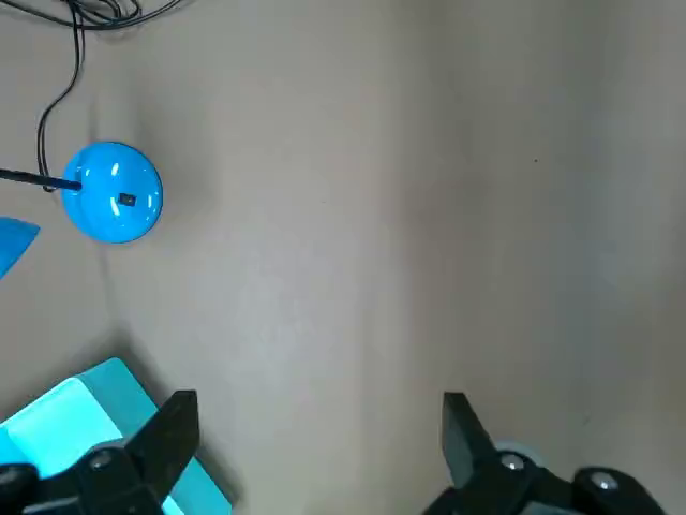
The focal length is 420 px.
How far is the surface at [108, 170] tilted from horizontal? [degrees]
9 degrees
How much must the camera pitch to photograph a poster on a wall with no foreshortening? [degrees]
83 degrees
